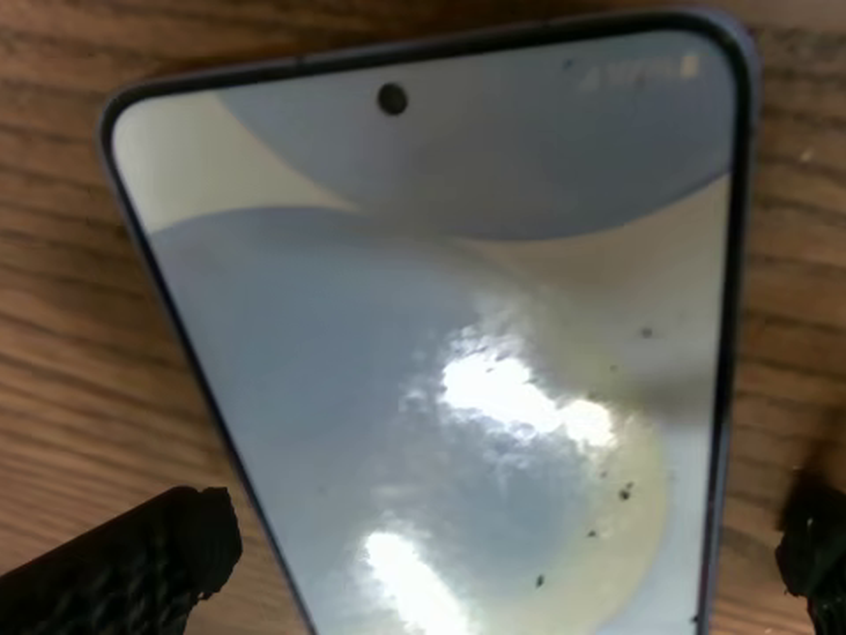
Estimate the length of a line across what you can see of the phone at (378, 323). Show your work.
Real span ≈ 8.3 cm
Edge pixels: (173, 323), (735, 323)
Span in the image = 735 - 173 = 562 px
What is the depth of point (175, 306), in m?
0.085
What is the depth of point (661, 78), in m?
0.066
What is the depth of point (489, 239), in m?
0.076
